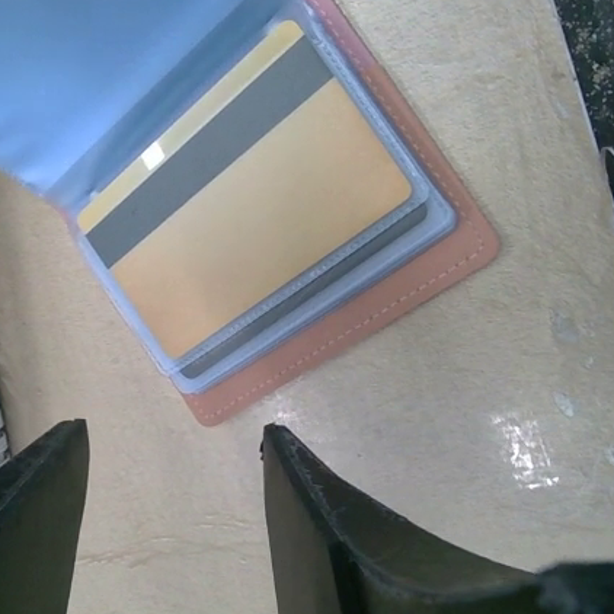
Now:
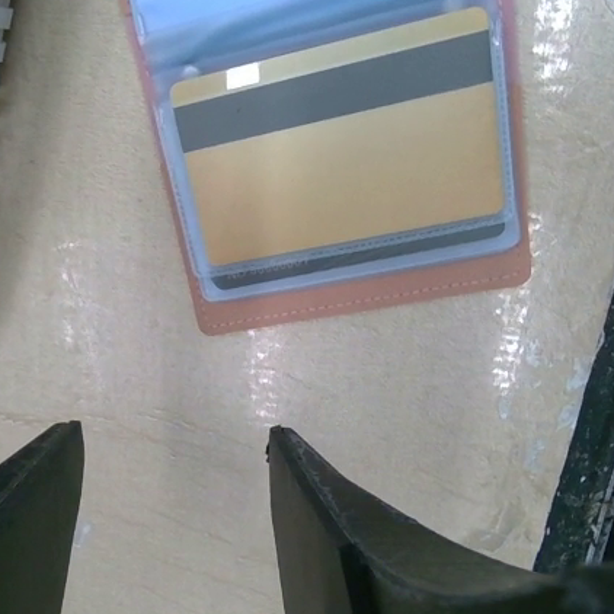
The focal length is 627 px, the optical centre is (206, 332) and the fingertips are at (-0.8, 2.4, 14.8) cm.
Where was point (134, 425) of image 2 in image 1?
[196, 537]
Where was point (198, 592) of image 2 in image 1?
out of view
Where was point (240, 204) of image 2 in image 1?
[171, 294]
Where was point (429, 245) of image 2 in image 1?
[360, 257]
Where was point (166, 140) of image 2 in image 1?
[93, 264]
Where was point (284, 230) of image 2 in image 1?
[219, 301]
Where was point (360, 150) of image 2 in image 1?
[248, 197]
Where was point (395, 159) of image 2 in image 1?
[283, 190]
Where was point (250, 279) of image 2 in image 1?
[212, 359]
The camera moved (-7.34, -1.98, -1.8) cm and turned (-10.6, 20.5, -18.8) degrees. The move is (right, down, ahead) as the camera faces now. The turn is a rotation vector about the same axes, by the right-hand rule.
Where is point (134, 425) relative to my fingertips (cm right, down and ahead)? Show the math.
In image 1: (196, 537)
Lens distortion: small
With the camera's turn undone = (196, 537) rotated by (10.6, -20.5, 18.8) degrees = (-83, 375)
Shift in x = -83 - 134 = -217 px
Pixels from centre = -83 - 206 = -289 px
Depth = (focal length * move right - pixels from centre * move ahead) / shift = (627 * (-7.34) - (-289) * (-1.8)) / (-217) = (-4602.18 - 520.2) / (-217) = -5122.38 / (-217) = 23.6 cm
Right of the camera = (x - centre x) * depth / focal length = (134 - 206) * 23.6 / 627 = -2.7 cm
Down from the camera = (y - centre y) * depth / focal length = (425 - 332) * 23.6 / 627 = 3.5 cm
From the fingertips = (right, down, depth) - fingertips = (-2.7, 3.5, 23.6) - (-0.8, 2.4, 14.8) = (-1.9, 1.1, 8.8) cm
If I closed now, would that point be between the fingertips? no
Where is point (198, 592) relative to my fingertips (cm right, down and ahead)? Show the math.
In image 1: out of view, so can't triangulate
Depth: about 25.9 cm
Right of the camera = (x - centre x) * depth / focal length = (198 - 206) * 25.9 / 627 = -0.3 cm
Down from the camera = (y - centre y) * depth / focal length = (592 - 332) * 25.9 / 627 = 10.7 cm
From the fingertips = (right, down, depth) - fingertips = (-0.3, 10.7, 25.9) - (-0.8, 2.4, 14.8) = (0.5, 8.3, 11.1) cm
If I closed now, would that point be between the fingertips? no
